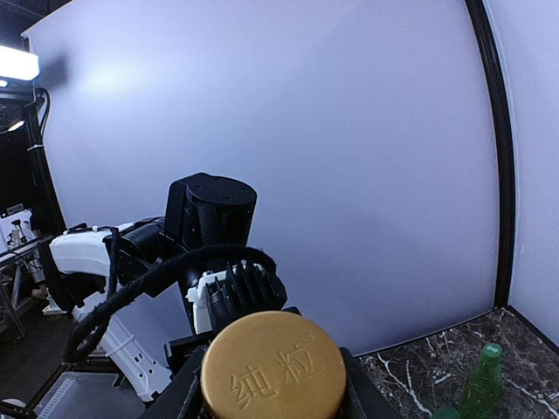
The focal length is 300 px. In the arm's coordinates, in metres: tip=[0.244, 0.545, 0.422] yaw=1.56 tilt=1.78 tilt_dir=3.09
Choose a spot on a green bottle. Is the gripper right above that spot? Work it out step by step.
Green bottle: at (484, 381)
Where the gripper would land: below the image
Gap right in the image ≈ 0.249 m
Gap up in the image ≈ 0.164 m
Image right, in the arm's axes = (cos(yaw), sin(yaw)) = (cos(1.56), sin(1.56)) = (0.011, 1.000)
Image up, in the arm's axes = (-sin(yaw), cos(yaw)) = (-1.000, 0.011)
Move = gap right × image right + gap up × image up = 0.249 × (0.011, 1.000) + 0.164 × (-1.000, 0.011) = (-0.161, 0.251) m
New position = tip + move = (0.244, 0.545) + (-0.161, 0.251) = (0.083, 0.796) m
Distance to move = √((-0.161)² + 0.251²) = 0.298 m
Lined up (within 0.02 m)? 0.298 ≥ 0.02, so no
